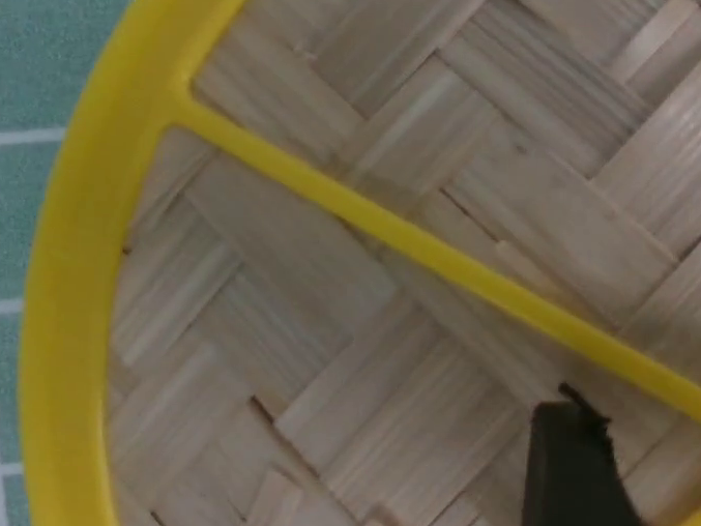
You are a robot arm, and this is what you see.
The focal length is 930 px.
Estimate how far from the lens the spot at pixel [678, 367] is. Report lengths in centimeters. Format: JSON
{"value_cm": 12.9}
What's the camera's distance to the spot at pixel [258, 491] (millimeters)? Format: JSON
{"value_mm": 140}
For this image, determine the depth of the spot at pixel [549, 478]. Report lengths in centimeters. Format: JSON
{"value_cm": 9.2}
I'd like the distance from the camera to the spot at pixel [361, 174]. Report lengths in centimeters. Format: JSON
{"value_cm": 13.4}
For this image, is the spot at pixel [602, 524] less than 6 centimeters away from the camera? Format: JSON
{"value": false}
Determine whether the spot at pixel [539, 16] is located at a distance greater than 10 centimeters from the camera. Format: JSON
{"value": true}
